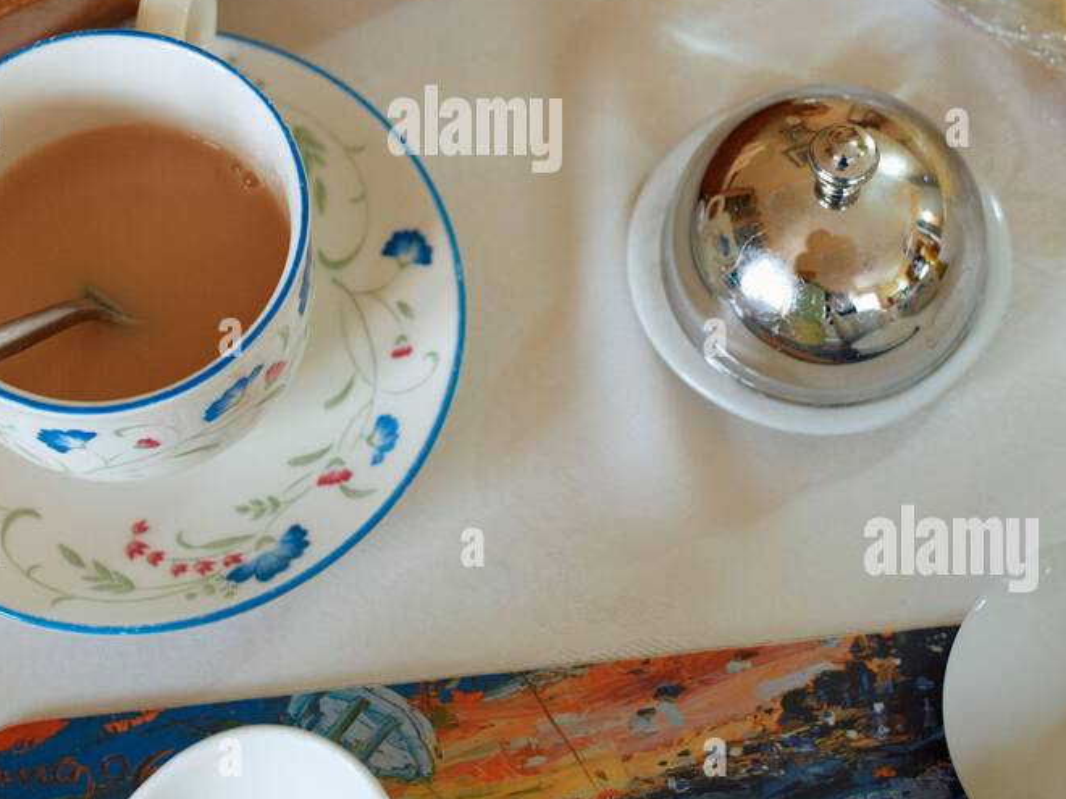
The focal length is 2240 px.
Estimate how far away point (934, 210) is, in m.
0.47
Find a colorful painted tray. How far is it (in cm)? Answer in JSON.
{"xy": [572, 746], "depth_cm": 47.5}
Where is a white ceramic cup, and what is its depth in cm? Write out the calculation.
Position in the image: (54, 115)
Endpoints: (91, 31), (130, 480)
Apparent span = √((130 - 91)² + (480 - 31)²) = 451 px
Actual span ≈ 9.0 cm
Distance from the camera = focal length · actual span / apparent span = 2240 · 9.0 / 451 = 44.7 cm
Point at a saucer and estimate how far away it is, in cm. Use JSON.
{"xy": [196, 507], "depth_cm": 48.2}
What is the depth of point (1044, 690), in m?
0.47
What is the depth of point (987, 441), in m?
0.50
